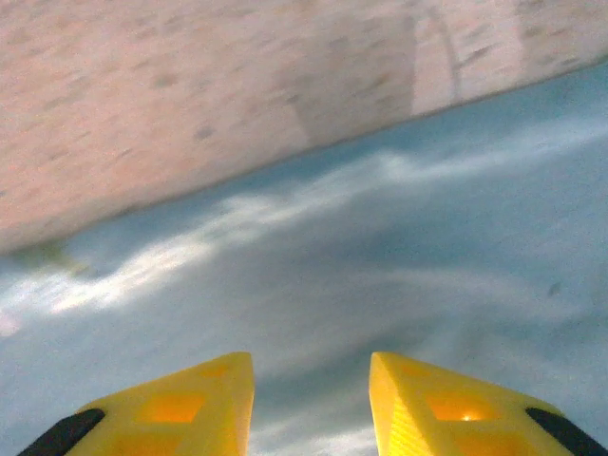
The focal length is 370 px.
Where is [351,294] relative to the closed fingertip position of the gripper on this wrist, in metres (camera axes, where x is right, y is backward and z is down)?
(0.014, -0.027, -0.014)

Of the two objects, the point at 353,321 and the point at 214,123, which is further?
the point at 353,321

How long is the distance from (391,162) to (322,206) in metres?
0.02

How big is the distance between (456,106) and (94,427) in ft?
0.34

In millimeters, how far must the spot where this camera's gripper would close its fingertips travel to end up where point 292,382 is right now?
50

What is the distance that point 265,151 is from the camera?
0.11 metres

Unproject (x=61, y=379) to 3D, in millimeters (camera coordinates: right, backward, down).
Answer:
(-100, -151, 61)

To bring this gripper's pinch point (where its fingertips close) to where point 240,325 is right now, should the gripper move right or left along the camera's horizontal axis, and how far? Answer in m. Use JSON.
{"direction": "left", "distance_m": 0.024}

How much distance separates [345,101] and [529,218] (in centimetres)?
6.1

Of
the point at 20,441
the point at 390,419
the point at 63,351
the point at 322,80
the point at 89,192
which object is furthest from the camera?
the point at 20,441

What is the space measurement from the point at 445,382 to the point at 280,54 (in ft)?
0.28

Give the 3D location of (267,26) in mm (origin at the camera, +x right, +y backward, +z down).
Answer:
(-10, -93, -52)

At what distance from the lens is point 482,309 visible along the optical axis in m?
0.12

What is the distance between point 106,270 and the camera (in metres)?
0.13

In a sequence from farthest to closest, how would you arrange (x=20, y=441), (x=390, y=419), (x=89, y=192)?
(x=20, y=441) → (x=89, y=192) → (x=390, y=419)

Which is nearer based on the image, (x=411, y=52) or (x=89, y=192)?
(x=411, y=52)

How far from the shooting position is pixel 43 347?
5.71 inches

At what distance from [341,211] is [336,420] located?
0.09 m

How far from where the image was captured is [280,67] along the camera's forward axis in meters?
0.10

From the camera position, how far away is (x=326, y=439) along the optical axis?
0.483 ft

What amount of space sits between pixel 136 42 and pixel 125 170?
0.119ft

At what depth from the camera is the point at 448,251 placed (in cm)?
11.1

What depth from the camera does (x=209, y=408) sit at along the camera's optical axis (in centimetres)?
6.4

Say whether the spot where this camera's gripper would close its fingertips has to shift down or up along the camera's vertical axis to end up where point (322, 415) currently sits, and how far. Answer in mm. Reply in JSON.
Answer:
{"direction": "down", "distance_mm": 36}

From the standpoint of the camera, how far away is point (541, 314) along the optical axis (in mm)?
115

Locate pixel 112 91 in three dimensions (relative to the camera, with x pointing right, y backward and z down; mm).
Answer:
(-55, -104, -40)
